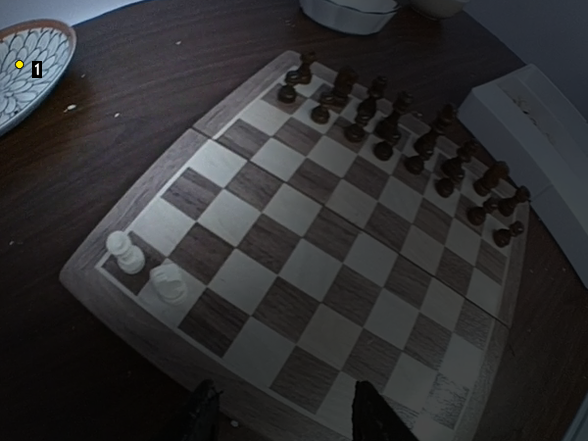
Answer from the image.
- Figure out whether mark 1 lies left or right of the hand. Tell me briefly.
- Left, judging by the image.
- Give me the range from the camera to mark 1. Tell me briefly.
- Roughly 26.6 cm.
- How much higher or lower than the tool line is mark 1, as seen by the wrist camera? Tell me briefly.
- About 14.7 cm up.
